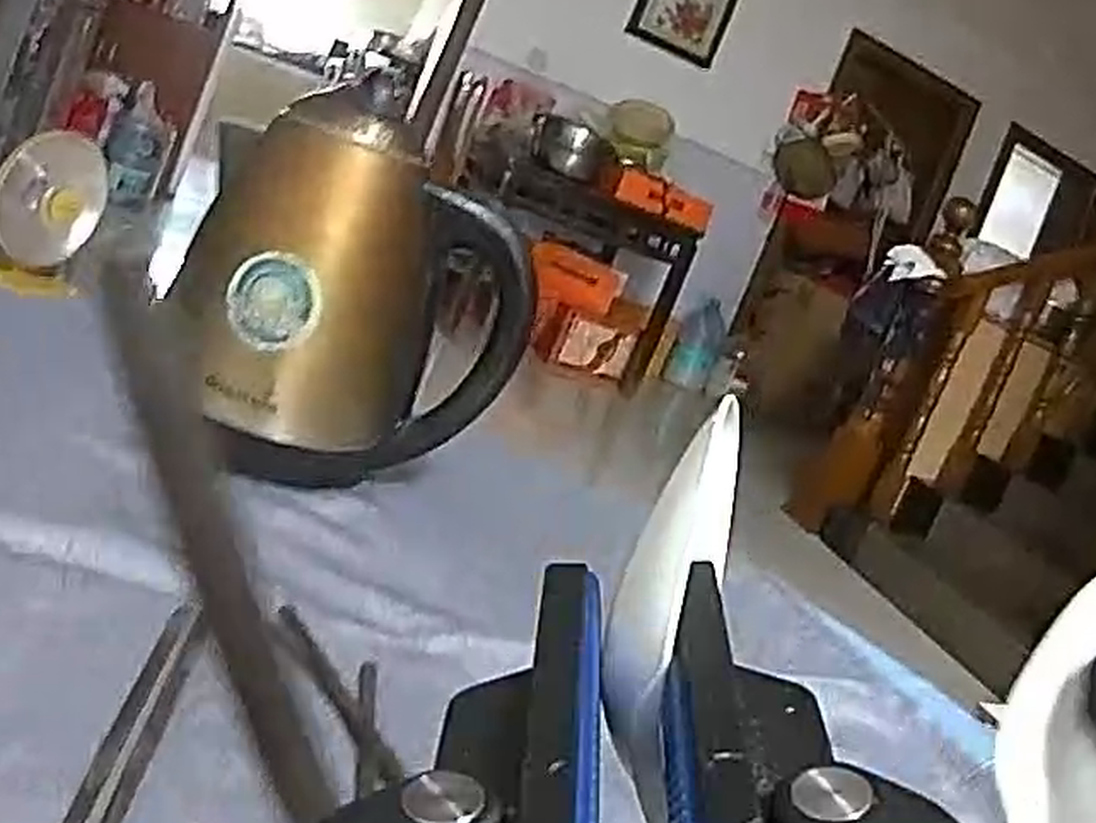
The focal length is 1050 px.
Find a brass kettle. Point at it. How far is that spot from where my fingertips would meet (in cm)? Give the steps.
Where the fingertips would meet: pixel (606, 596), depth: about 13.1 cm
Brass kettle: pixel (304, 287), depth: about 54.3 cm
Forward = object depth - fingertip depth = 54.3 - 13.1 = 41.2 cm
Right of the fingertips: about -16.2 cm
Down from the fingertips: about -5.3 cm
Distance = sqrt(forward^2 + right^2 + down^2) = sqrt(41.2^2 + (-16.2)^2 + (-5.3)^2) = 44.6 cm
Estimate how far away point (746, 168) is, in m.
5.005
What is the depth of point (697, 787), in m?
0.071
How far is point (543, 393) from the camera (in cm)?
368.1
